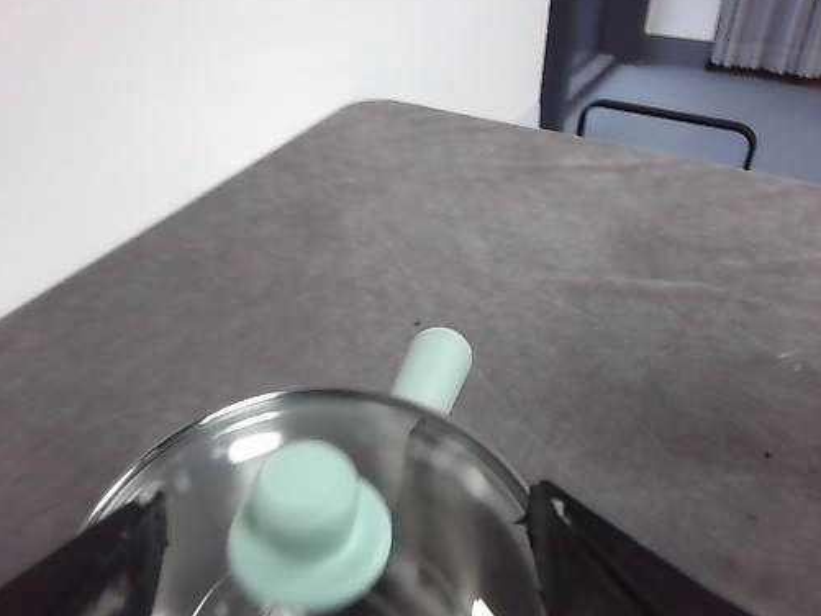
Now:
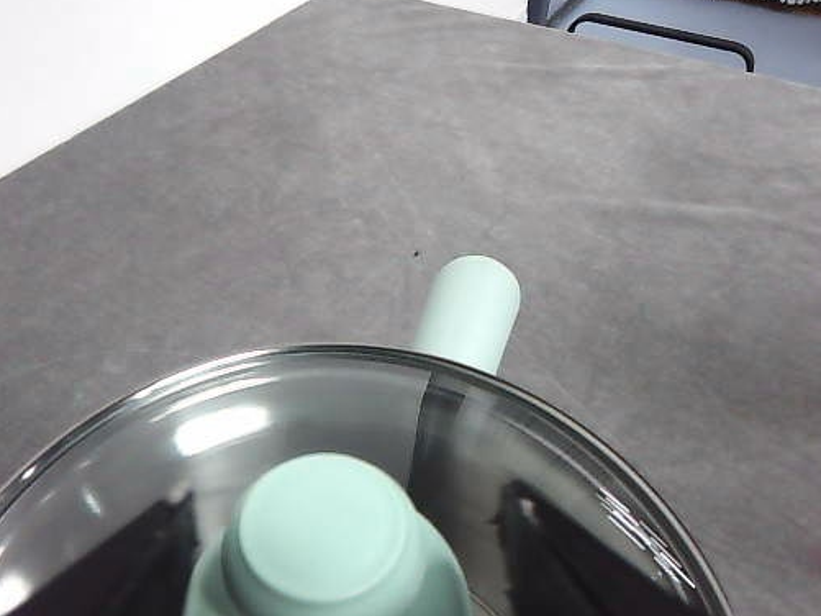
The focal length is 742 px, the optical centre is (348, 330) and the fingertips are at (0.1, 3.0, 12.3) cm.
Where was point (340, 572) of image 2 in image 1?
[308, 500]
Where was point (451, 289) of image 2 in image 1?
[418, 351]
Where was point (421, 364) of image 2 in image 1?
[388, 403]
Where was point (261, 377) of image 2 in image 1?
[283, 412]
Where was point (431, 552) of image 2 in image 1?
[363, 497]
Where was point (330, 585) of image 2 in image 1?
[301, 506]
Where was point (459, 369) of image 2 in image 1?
[412, 406]
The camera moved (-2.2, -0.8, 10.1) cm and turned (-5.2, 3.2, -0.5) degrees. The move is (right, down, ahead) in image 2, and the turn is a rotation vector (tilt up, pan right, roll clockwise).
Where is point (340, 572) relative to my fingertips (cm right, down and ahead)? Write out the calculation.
Match in image 1: (308, 500)
Lens distortion: small
Without the rotation = (308, 500) rotated by (5.2, -3.2, 0.5) degrees = (266, 430)
Shift in y = 430 − 572 = -142 px
Pixels from centre = 430 − 330 = 100 px
Depth = (focal length × move down − pixels from centre × move ahead) / shift = (742 × (-0.8) − 100 × 10.1) / (-142) = (-593.6 − 1010) / (-142) = -1603.6 / (-142) = 11.3 cm
Right of the camera = (x − centre x) × depth / focal length = (340 − 348) × 11.3 / 742 = -0.1 cm
Down from the camera = (y − centre y) × depth / focal length = (572 − 330) × 11.3 / 742 = 3.7 cm
From the fingertips = (right, down, depth) − fingertips = (-0.1, 3.7, 11.3) − (0.1, 3.0, 12.3) = (-0.2, 0.7, -1.0) cm
If I closed now, would that point be between the fingertips? yes
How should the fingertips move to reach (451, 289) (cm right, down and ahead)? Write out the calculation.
Match in image 1: (418, 351)
Lens distortion: small
Without the rotation = (418, 351) rotated by (5.2, -3.2, 0.5) degrees = (377, 284)
Shift in x = 377 − 451 = -74 px
Pixels from centre = 377 − 348 = 29 px
Depth = (focal length × move right − pixels from centre × move ahead) / shift = (742 × (-2.2) − 29 × 10.1) / (-74) = (-1632.4 − 292.9) / (-74) = -1925.3 / (-74) = 26.0 cm
Right of the camera = (x − centre x) × depth / focal length = (451 − 348) × 26.0 / 742 = 3.6 cm
Down from the camera = (y − centre y) × depth / focal length = (289 − 330) × 26.0 / 742 = -1.4 cm
From the fingertips = (right, down, depth) − fingertips = (3.6, -1.4, 26.0) − (0.1, 3.0, 12.3) = (3.5, -4.4, 13.7) cm
If I closed now, would that point be between the fingertips? no
